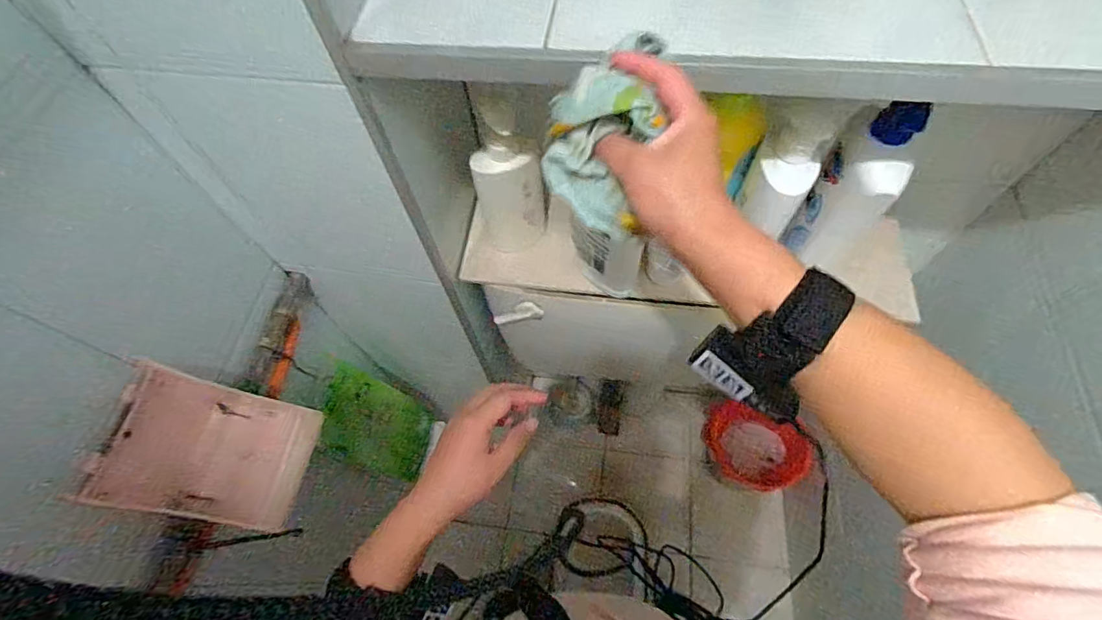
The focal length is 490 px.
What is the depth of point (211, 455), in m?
0.449
